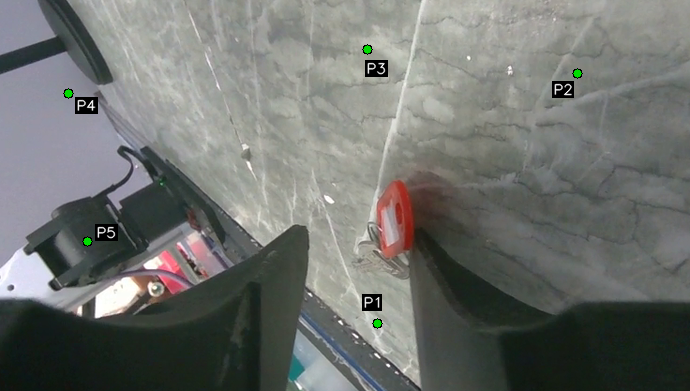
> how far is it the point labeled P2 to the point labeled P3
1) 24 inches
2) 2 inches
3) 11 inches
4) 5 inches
2
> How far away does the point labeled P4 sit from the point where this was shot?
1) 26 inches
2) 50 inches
1
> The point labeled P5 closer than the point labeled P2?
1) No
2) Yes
1
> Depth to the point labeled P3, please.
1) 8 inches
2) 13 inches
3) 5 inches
3
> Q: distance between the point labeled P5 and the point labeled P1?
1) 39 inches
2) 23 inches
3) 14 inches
3
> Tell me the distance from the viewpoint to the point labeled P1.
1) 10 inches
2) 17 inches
1
